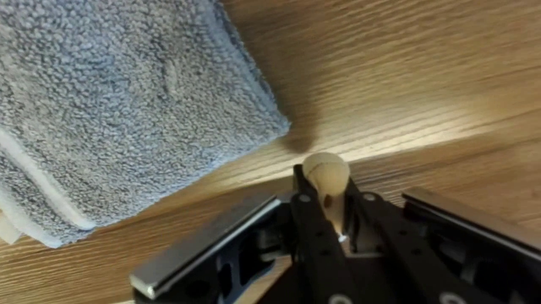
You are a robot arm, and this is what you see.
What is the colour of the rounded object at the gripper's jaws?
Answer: Pale beige
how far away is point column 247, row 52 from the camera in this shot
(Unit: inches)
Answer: 6 inches from the camera.
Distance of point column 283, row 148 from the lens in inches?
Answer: I'd estimate 8 inches.
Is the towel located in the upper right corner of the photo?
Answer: No, the towel is at the left side of the photo.
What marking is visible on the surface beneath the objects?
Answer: Wood grain lines
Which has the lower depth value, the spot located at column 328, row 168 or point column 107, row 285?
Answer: The spot located at column 328, row 168.
